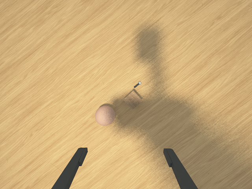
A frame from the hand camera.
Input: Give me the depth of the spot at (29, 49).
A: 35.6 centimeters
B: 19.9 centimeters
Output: A: 35.6 centimeters
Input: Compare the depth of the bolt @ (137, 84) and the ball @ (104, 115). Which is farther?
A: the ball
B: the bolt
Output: B: the bolt
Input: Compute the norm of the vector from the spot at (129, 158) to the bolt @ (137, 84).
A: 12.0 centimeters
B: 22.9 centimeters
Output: B: 22.9 centimeters
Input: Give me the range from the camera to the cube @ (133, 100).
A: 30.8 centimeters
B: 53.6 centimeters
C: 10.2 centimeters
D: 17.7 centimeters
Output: A: 30.8 centimeters
